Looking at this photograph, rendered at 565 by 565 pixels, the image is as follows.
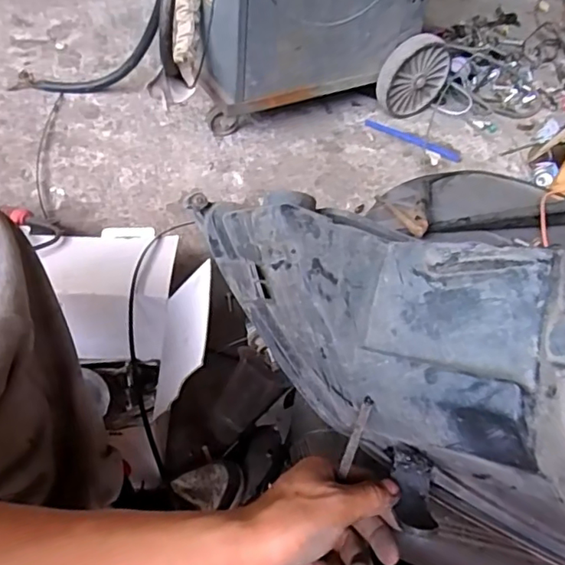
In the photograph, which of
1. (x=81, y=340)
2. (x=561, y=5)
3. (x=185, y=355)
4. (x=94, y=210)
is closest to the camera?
(x=185, y=355)

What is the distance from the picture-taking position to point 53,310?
535 millimetres

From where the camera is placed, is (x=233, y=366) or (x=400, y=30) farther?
(x=400, y=30)

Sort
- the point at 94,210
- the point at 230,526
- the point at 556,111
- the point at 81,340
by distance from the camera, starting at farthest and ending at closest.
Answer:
the point at 556,111
the point at 94,210
the point at 81,340
the point at 230,526

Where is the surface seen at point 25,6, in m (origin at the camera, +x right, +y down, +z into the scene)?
(-0.733, -0.788, 1.604)

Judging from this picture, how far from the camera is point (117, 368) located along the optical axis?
819 millimetres

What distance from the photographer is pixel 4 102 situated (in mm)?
1275

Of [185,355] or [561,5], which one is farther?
[561,5]

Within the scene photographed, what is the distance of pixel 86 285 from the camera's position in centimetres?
73.3

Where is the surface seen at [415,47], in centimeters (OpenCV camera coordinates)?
(29.0, -51.2, 122.6)

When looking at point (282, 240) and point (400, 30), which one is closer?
point (282, 240)

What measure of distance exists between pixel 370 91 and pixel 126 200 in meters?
0.662

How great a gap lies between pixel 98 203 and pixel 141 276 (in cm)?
40.2

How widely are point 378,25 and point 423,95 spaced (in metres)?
0.242

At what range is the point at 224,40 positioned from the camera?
43.74 inches

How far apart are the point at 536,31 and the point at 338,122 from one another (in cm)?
79.7

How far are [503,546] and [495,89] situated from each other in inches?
52.60

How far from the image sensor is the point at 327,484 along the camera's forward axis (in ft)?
1.190

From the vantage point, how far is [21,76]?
1.321m

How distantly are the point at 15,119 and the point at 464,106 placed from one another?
3.436ft

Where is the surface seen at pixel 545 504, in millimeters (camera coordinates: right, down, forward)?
(165, 140, 353)

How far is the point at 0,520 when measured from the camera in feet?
0.962

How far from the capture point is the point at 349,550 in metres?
0.392
